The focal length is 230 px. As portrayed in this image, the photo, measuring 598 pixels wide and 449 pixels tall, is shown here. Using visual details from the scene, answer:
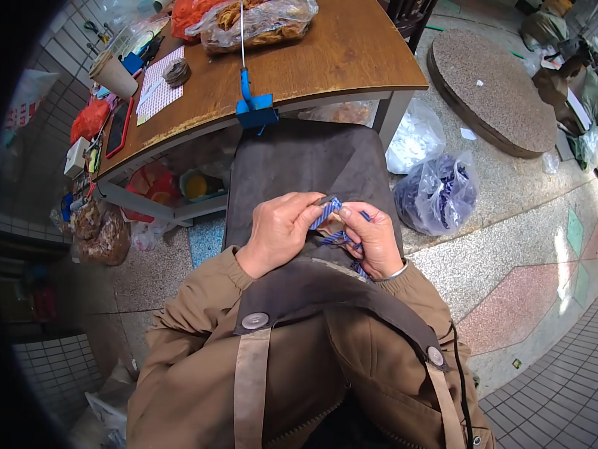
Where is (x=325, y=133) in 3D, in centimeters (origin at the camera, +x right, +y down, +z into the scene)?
(5.4, -20.7, 49.3)

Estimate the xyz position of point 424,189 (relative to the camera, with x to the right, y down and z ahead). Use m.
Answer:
(0.450, -0.129, 0.732)

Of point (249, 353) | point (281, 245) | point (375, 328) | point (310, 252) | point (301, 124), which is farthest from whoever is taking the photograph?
point (301, 124)

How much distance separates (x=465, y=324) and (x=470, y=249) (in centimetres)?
38.8

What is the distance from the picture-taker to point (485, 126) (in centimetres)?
84.3

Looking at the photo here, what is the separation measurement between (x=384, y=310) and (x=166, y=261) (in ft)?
4.228

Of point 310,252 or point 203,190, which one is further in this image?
point 203,190

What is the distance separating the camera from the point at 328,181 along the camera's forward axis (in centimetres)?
50.8

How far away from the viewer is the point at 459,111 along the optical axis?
94.2 centimetres

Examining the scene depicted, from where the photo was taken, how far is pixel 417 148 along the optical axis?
902mm

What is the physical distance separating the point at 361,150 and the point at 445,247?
2.505 feet

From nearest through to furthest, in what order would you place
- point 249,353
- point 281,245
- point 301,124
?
1. point 249,353
2. point 281,245
3. point 301,124

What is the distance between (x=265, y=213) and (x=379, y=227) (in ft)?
0.501

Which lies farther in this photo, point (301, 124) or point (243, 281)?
point (301, 124)

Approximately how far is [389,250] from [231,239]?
31.4 cm

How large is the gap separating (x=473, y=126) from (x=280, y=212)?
50.79 inches

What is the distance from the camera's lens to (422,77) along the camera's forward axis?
0.323 meters

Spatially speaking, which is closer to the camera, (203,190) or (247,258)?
(247,258)

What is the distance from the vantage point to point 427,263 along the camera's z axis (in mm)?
918

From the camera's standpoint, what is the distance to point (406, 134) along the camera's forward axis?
2.934 ft

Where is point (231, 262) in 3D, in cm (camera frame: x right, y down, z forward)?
(-9.3, 5.0, 29.9)

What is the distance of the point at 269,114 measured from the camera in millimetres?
373

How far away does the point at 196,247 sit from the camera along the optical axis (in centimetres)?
111.4
